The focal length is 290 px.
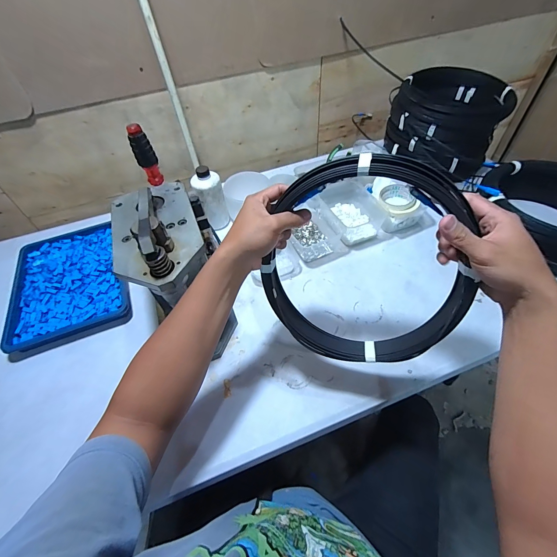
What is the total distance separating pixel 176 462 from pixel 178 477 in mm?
21

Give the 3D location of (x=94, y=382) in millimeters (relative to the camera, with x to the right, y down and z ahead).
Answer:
(-344, 195, 542)

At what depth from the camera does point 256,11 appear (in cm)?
73.0

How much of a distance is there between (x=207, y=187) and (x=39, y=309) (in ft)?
1.484

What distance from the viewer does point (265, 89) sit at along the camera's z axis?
0.867m

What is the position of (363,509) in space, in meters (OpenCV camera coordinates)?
(0.147, 0.401, 0.507)

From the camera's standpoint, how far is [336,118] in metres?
1.032

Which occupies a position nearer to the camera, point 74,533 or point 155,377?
point 74,533

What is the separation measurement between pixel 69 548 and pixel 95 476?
0.056 metres

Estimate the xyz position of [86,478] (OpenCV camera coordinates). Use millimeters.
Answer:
(-172, 179, 259)

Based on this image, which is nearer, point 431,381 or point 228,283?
point 228,283

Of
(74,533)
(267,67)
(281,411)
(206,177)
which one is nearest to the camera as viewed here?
(74,533)

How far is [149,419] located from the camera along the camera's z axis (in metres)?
0.333

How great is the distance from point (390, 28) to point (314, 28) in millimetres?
238

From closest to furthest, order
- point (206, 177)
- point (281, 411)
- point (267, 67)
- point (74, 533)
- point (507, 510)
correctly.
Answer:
point (74, 533) < point (507, 510) < point (281, 411) < point (206, 177) < point (267, 67)

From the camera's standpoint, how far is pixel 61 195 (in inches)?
33.89

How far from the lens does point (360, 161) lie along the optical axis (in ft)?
1.071

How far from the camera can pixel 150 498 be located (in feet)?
1.384

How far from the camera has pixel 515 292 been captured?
0.302m

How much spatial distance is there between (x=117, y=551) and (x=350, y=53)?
1167 millimetres

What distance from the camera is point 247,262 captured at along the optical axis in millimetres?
376

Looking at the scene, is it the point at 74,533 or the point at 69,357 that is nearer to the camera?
the point at 74,533

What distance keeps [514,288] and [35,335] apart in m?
0.790
